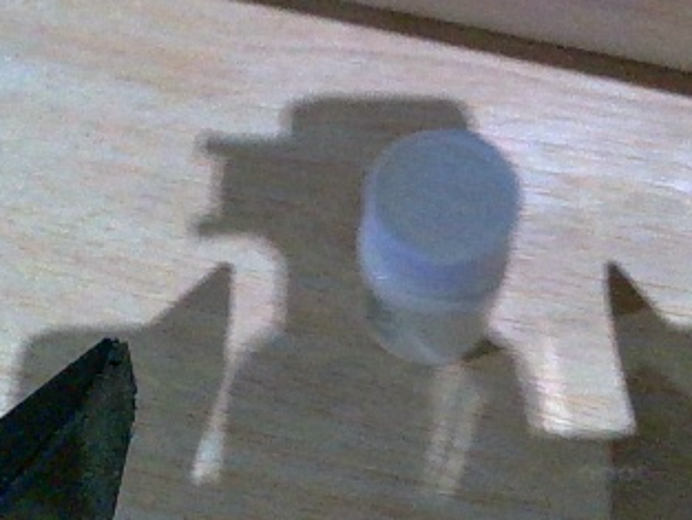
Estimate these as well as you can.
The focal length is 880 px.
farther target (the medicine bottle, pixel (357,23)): Pixel (357,23).
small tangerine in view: No.
